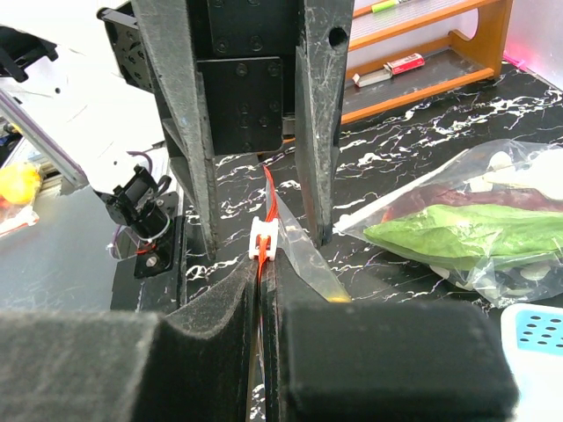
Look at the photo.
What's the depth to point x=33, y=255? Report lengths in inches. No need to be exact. 28 in
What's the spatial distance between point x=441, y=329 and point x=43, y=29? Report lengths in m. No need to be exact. 0.39 m
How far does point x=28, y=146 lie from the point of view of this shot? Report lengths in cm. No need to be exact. 105 cm
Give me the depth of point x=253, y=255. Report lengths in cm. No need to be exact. 13 cm
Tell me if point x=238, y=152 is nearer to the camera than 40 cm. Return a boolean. true
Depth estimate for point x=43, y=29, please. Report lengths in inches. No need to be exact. 12 in
